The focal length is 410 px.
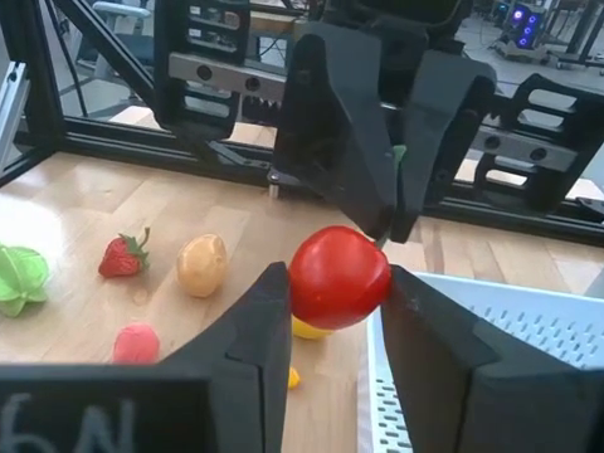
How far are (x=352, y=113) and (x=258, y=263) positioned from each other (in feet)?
0.891

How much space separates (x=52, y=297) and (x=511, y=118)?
1.126ft

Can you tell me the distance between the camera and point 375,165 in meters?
0.120

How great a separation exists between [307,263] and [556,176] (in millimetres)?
146

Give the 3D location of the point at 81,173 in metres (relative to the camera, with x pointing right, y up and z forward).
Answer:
(-0.269, 0.065, 0.489)

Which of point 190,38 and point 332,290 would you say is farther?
point 190,38

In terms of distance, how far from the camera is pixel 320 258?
0.312ft

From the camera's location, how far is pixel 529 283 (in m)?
0.410

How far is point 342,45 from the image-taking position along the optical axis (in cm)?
14.5

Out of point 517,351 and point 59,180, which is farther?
point 59,180

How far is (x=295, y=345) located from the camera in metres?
0.316

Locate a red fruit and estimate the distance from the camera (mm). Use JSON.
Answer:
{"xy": [339, 276], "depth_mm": 92}

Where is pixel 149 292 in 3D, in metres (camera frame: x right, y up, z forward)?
(-0.129, -0.056, 0.342)

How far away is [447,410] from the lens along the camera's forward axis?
67 mm

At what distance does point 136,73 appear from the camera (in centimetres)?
45.3

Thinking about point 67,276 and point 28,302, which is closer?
point 28,302

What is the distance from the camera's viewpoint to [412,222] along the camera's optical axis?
109mm

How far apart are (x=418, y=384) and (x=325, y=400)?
22.3cm
